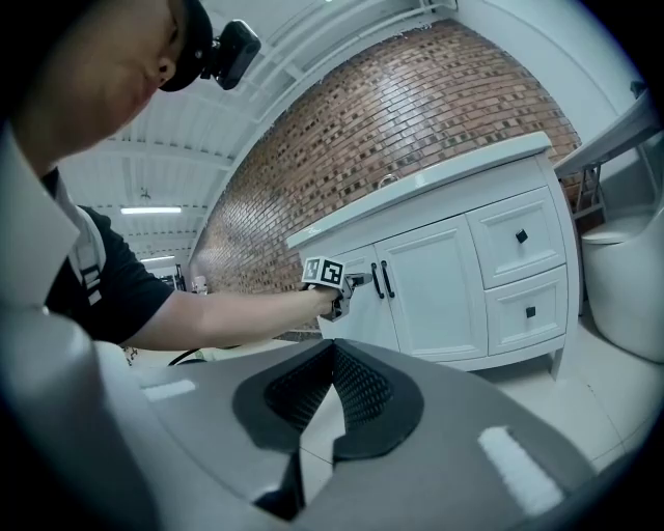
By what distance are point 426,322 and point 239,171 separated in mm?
2720

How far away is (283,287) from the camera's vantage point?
5.066ft

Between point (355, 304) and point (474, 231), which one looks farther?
point (355, 304)

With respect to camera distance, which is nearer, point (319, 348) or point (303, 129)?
point (319, 348)

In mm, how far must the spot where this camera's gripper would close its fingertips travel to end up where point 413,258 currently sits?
427

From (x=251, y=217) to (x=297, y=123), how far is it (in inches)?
46.13

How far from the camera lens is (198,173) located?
6.603ft

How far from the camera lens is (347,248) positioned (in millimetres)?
570

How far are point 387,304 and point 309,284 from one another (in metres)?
0.281

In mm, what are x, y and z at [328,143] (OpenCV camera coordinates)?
(-39, -942, 1061)

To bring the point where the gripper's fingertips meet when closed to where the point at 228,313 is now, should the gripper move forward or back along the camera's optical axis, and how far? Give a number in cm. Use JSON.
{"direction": "forward", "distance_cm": 16.5}

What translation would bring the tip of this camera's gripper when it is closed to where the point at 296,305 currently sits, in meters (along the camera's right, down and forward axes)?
(-0.074, 0.040, 0.226)

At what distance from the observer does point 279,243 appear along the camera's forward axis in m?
1.507

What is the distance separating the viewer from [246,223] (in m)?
1.862

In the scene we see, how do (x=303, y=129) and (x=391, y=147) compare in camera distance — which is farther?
(x=303, y=129)

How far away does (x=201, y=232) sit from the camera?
10.852ft

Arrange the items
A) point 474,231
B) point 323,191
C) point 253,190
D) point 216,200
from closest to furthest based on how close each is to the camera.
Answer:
1. point 474,231
2. point 323,191
3. point 253,190
4. point 216,200

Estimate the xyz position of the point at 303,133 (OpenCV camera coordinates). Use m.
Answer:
(-0.274, -1.189, 1.183)

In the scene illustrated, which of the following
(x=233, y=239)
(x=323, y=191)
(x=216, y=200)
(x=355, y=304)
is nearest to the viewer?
(x=355, y=304)

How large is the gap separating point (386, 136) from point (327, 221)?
2.645ft

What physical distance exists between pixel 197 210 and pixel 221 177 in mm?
1236

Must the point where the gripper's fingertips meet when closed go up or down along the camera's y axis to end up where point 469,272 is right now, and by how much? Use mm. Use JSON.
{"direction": "up", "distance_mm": 27}

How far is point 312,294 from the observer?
1.174ft

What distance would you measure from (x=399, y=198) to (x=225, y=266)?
2945mm

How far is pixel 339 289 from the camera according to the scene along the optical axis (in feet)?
1.215

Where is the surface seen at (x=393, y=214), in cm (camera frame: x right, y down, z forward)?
(19.0, -15.4, 46.4)

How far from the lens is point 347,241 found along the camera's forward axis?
567 millimetres
